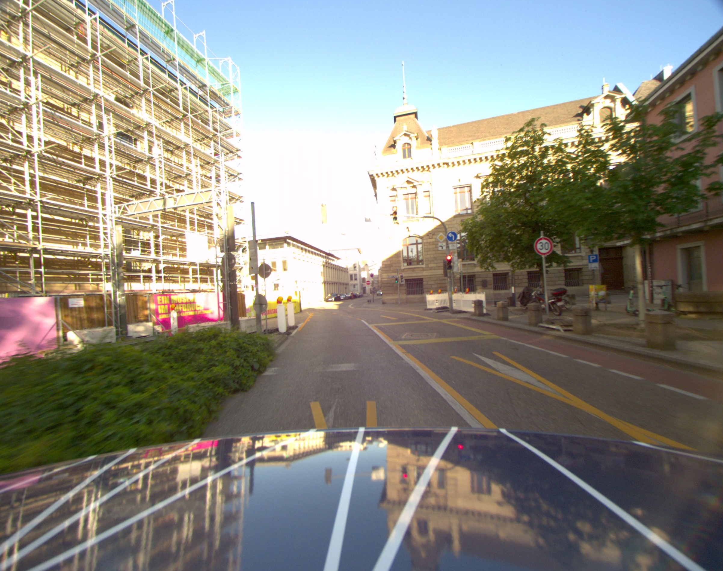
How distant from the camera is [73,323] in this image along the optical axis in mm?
9407

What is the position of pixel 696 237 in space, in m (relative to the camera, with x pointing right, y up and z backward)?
(15.69, 2.22, -12.77)

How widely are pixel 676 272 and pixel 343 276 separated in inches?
2567

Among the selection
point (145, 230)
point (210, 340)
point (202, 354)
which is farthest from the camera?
point (145, 230)

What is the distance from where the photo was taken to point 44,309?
28.5 feet

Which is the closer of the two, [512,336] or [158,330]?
[512,336]

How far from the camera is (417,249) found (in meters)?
37.4

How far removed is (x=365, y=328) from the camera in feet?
39.3

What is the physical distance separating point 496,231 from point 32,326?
57.8 feet

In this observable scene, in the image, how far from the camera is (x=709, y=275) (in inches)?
485

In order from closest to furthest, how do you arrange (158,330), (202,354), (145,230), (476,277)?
(202,354) < (158,330) < (145,230) < (476,277)

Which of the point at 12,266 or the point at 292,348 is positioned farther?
the point at 12,266

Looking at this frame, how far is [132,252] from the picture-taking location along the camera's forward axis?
17698 millimetres

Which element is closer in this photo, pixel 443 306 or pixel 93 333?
pixel 93 333

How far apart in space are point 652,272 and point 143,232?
30.6 meters

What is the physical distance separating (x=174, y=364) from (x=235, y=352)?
44.0 inches

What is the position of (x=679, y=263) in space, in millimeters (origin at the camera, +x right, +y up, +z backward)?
(16121, 1099, -13814)

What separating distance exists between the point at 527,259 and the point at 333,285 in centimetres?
5436

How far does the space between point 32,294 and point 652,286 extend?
30.7 metres

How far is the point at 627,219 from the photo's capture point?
7002mm

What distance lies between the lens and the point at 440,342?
8.46m

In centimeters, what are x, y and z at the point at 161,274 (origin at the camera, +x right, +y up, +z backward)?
(-1174, 62, -1615)

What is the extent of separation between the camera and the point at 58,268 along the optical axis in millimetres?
13936
